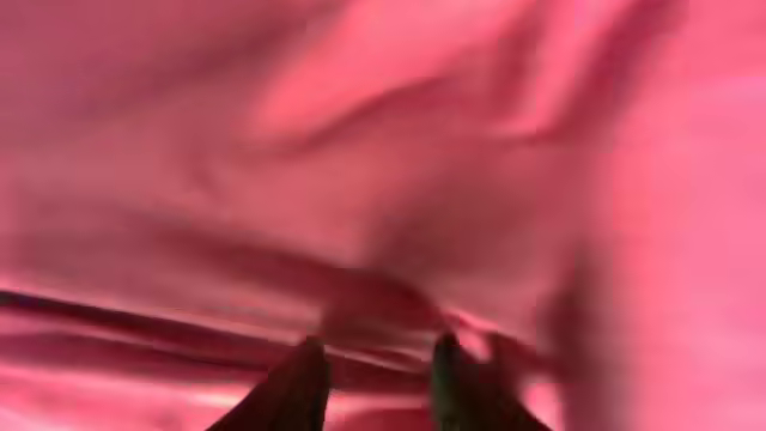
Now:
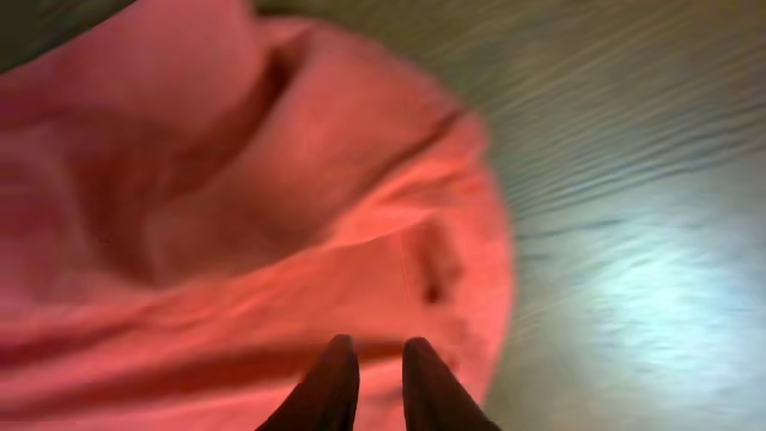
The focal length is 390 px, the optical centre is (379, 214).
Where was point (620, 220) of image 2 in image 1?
out of view
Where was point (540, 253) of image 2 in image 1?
out of view
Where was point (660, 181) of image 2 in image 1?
out of view
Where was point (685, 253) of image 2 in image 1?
out of view
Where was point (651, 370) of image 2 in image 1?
out of view
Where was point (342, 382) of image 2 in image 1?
on the gripper
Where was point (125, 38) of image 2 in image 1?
out of view
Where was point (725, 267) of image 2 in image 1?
out of view
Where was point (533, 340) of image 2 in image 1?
out of view
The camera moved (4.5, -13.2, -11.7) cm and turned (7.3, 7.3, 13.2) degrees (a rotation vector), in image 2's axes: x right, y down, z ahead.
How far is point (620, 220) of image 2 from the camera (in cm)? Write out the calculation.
Same point in image 1: out of view, so can't triangulate
Depth by eye: about 16.4 cm
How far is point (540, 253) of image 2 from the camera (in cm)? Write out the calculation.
Same point in image 1: out of view, so can't triangulate
Depth by eye: about 16.9 cm
